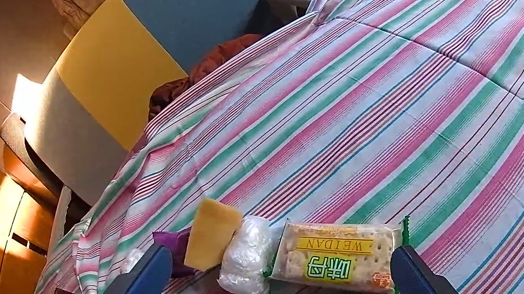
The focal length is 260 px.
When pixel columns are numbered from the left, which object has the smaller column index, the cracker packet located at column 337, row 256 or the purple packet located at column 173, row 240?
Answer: the purple packet
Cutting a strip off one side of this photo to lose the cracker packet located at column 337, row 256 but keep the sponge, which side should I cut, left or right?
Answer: right
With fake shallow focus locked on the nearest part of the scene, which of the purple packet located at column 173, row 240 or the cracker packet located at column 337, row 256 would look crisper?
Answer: the cracker packet
